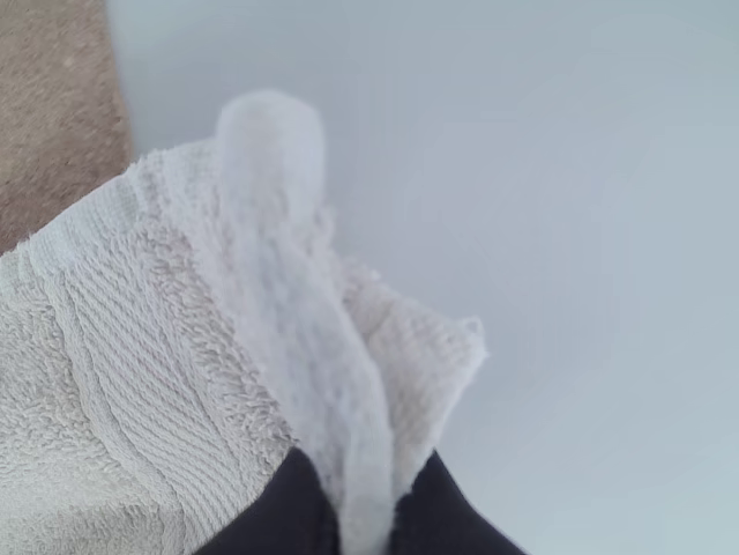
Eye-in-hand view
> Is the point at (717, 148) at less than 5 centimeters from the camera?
nope
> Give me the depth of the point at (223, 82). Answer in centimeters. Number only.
11.4
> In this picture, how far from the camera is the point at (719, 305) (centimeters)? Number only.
11.8
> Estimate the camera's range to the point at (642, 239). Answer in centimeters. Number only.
11.7
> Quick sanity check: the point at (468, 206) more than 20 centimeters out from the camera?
nope
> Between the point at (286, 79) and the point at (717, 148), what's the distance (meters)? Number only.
0.088
